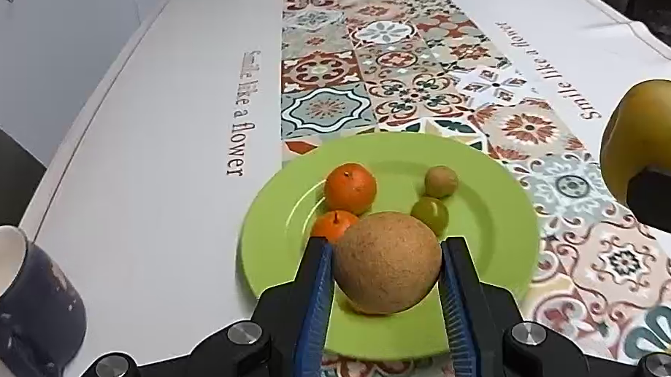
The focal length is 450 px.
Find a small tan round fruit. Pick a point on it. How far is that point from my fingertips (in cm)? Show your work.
Where the fingertips would meet: at (384, 253), depth ≈ 13.1 cm
Small tan round fruit: at (388, 257), depth ≈ 10.3 cm
Forward = object depth - fingertip depth = 10.3 - 13.1 = -2.8 cm
Right of the fingertips ≈ 0.1 cm
Down from the fingertips ≈ -0.6 cm
Straight-line distance = √(forward² + right² + down²) = √((-2.8)² + 0.1² + (-0.6)²) = 2.9 cm
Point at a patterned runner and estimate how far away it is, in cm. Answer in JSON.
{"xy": [376, 49], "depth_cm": 60.3}
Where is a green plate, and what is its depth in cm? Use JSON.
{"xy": [490, 211], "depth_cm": 33.9}
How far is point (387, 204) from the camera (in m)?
0.362
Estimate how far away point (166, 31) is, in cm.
73.0
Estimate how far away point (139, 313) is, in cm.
28.1
